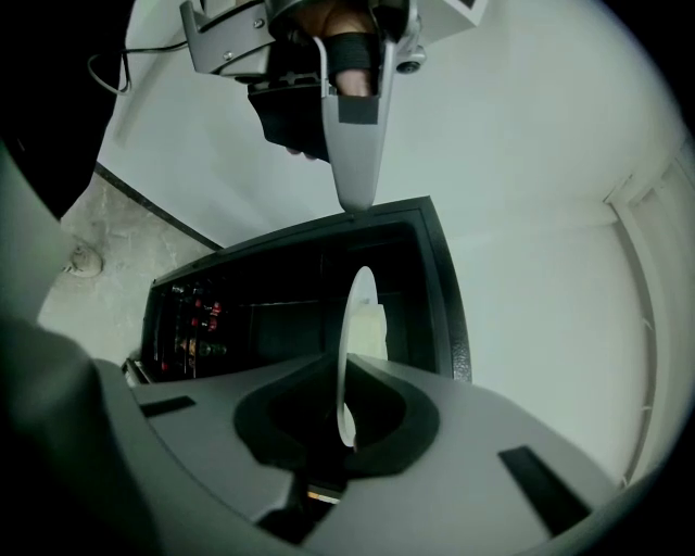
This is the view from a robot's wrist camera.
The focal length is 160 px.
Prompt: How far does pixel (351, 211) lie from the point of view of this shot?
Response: Looks like 112 mm.

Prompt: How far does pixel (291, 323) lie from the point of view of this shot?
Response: Looks like 529 mm.

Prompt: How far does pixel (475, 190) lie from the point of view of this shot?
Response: Looks like 504 mm.

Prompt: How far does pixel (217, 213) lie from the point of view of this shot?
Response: Looks like 613 mm.

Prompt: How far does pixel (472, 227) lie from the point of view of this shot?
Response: Looks like 606 mm.

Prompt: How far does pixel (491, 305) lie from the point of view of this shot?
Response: Looks like 502 mm.

